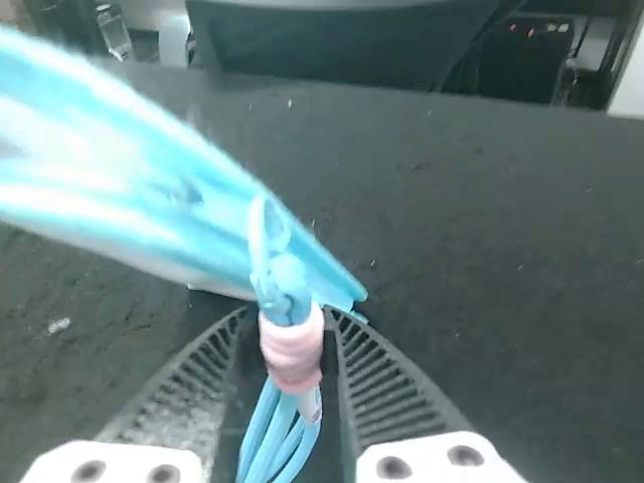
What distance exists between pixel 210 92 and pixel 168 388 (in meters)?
0.415

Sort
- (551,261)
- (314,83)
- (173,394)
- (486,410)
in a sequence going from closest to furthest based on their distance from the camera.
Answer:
(173,394), (486,410), (551,261), (314,83)

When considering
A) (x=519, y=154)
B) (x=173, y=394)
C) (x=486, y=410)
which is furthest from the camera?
(x=519, y=154)

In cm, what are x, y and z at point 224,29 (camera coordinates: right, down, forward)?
(-9.8, -22.1, 49.0)

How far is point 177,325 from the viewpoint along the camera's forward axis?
26.5cm

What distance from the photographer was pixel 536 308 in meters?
0.249

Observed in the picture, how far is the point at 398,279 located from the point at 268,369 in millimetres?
158

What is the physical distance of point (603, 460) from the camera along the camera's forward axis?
194 millimetres

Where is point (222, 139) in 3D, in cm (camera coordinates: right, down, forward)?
(-8.2, -8.5, 39.9)

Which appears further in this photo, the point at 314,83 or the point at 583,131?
the point at 314,83

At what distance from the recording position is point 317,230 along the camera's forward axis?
308 millimetres

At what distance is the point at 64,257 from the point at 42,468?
27.7 centimetres

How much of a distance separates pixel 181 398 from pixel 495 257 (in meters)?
0.229

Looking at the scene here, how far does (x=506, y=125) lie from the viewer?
36.4 cm

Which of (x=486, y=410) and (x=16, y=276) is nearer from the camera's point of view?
(x=486, y=410)

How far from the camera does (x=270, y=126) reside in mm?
405

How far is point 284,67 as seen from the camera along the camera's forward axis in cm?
52.4

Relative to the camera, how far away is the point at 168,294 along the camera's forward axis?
0.282m

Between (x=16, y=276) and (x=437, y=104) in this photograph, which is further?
(x=437, y=104)

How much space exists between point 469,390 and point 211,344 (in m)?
0.156

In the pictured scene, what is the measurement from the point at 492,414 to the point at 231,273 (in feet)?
0.471

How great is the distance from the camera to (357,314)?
0.255 metres

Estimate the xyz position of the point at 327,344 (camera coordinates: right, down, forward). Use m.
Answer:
(0.003, 0.030, 0.126)
